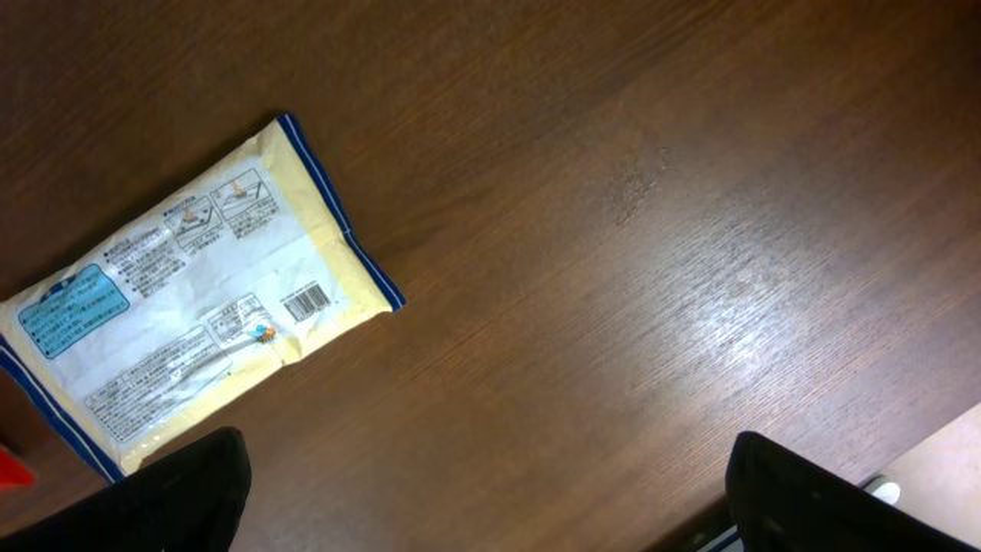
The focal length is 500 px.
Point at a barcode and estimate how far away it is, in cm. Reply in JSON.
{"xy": [308, 301], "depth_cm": 30.9}
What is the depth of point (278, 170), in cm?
29.8
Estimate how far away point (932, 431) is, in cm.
40.3
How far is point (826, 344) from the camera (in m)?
0.38
